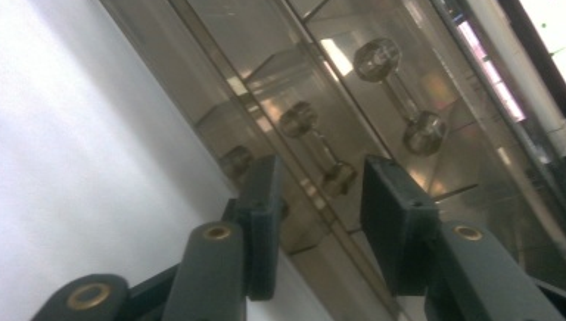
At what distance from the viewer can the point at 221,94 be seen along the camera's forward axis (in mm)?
126

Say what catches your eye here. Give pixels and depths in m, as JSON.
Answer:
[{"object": "drawer box", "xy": [291, 72], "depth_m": 0.108}]

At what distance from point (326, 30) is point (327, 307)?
4.84 inches

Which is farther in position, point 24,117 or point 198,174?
point 198,174

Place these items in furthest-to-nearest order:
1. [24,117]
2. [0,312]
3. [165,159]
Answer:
[165,159], [24,117], [0,312]

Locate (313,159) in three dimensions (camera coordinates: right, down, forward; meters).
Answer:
(0.011, 0.000, 0.118)

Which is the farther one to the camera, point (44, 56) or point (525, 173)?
point (44, 56)

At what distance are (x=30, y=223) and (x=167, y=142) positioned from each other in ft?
0.17

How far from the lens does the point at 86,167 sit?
0.11 meters

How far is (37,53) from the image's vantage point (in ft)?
0.38

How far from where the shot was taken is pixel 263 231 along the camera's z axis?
7.2 centimetres

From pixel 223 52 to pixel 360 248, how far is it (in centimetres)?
8.8

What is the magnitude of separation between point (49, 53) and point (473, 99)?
0.465 feet

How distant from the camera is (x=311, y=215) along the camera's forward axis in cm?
13.0

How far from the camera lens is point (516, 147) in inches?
3.38

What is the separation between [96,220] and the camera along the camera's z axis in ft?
0.35

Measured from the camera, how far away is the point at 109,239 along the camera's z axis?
106mm

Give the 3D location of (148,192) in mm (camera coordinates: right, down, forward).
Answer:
(-50, 12, 121)
